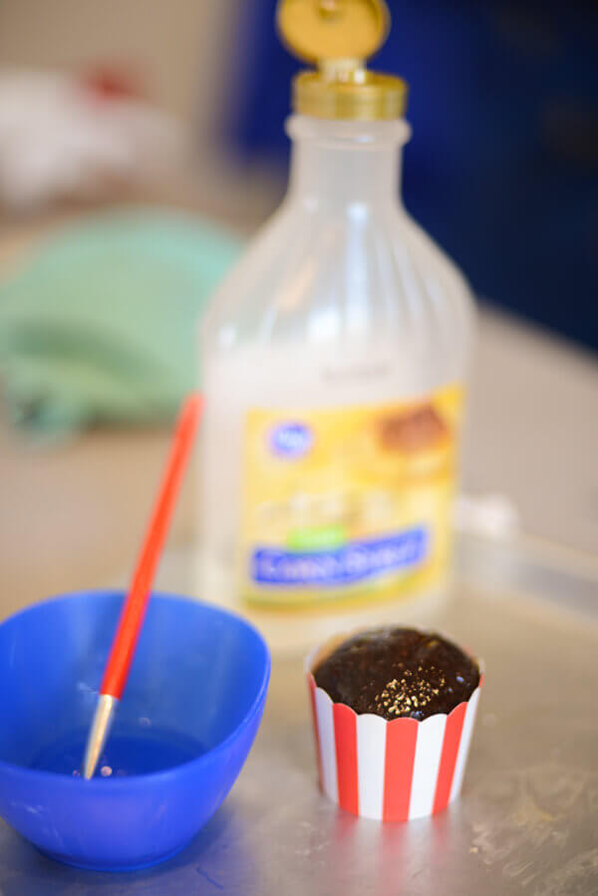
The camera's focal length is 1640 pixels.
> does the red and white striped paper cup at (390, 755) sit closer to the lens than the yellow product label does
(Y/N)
Y
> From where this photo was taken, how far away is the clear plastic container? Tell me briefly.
Looks like 602 millimeters.
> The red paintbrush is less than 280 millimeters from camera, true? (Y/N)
N
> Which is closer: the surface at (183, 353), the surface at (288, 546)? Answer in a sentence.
I'd say the surface at (288, 546).
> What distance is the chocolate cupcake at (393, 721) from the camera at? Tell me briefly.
Roughly 502 millimeters.
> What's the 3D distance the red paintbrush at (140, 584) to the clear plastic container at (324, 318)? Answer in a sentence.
My estimate is 131 millimeters.
